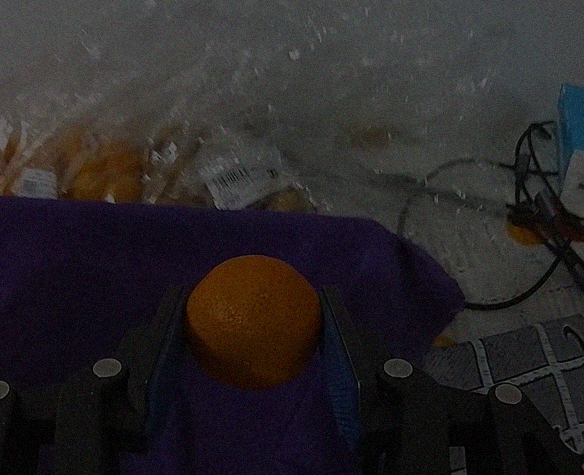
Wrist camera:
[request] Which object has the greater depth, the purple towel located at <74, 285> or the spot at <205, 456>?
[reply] The farther one is the purple towel located at <74, 285>.
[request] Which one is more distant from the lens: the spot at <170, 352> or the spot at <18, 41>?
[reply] The spot at <18, 41> is further.
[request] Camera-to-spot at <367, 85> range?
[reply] 25.3 cm, roughly.
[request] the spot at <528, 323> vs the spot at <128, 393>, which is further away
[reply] I'd go with the spot at <528, 323>.
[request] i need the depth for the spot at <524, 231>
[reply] About 24.3 cm.
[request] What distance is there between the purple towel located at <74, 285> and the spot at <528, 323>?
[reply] Roughly 28.5 cm in a straight line.
